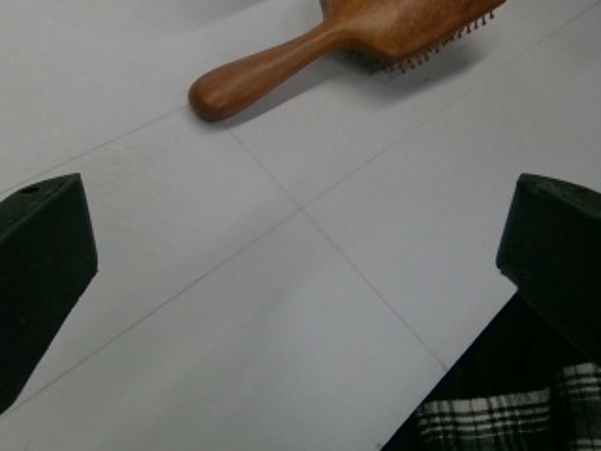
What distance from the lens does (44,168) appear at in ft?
0.648

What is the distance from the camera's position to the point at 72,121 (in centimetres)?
21.4

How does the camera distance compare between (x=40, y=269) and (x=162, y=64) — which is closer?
(x=40, y=269)

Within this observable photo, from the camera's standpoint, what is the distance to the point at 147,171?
0.690ft

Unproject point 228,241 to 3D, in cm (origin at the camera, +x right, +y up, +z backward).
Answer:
(-3.7, -0.8, -20.3)

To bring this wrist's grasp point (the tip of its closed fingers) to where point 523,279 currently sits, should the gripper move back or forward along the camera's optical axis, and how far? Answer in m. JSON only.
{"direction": "back", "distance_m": 0.019}

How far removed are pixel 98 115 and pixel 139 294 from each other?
0.355 ft

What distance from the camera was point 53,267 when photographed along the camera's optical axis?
72mm

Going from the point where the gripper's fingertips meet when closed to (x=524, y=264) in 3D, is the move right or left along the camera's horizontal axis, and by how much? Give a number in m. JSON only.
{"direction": "right", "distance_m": 0.049}

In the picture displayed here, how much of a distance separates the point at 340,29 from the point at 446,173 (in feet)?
0.360

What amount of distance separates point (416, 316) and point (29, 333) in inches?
7.06

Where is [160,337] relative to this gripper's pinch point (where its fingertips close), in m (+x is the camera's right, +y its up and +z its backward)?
(-0.058, -0.054, -0.066)

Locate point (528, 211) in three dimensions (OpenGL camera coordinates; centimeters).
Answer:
(4.6, 0.3, -8.6)

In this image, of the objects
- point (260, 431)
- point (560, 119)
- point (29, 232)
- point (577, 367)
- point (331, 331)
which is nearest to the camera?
point (29, 232)

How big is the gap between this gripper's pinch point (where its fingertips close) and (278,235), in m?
0.105

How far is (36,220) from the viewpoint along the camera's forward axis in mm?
67

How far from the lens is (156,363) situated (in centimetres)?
16.9

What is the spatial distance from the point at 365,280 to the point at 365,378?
48 mm

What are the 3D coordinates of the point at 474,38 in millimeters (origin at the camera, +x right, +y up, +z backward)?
(137, 149, -333)

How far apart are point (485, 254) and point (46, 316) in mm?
225

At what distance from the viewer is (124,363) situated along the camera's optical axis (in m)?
0.166

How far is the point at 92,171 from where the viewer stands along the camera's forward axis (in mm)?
203

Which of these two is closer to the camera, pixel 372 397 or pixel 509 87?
pixel 372 397

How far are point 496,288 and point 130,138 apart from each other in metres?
0.216

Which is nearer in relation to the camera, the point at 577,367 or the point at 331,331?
the point at 331,331

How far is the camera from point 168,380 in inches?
6.59

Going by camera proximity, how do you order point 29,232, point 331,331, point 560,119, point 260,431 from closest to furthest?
point 29,232 → point 260,431 → point 331,331 → point 560,119
